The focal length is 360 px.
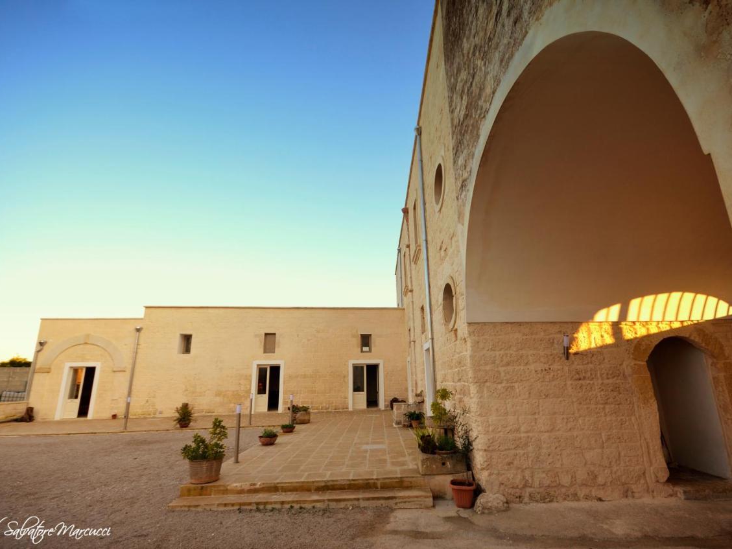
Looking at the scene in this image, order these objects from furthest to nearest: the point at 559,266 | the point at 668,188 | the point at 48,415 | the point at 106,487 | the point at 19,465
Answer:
the point at 48,415 > the point at 19,465 > the point at 106,487 > the point at 559,266 > the point at 668,188

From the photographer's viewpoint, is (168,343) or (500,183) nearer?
(500,183)

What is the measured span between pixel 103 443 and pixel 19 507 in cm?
624

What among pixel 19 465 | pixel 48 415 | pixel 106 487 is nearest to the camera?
pixel 106 487

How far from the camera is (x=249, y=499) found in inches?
193

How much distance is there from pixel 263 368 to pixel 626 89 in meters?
16.6

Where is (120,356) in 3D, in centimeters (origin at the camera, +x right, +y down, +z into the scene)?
(-1120, 376, 1643)

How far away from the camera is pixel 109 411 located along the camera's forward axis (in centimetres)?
1595

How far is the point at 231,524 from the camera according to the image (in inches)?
172

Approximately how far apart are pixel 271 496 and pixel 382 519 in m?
1.61

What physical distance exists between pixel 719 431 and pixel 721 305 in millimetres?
1765

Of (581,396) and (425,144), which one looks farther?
(425,144)

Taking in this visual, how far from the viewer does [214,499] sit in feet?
16.2

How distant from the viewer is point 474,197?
441cm

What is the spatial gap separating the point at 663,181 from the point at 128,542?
7048 millimetres

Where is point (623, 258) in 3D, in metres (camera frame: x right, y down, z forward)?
(3.47, -0.21, 4.81)

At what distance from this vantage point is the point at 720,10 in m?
1.24

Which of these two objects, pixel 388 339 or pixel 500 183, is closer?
pixel 500 183

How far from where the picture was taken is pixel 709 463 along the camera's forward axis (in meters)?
5.17

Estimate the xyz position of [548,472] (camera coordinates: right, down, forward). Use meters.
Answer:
(2.39, 2.60, 4.67)

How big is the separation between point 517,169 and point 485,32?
5.26ft

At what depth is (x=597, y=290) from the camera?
16.8 ft

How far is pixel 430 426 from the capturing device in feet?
21.3
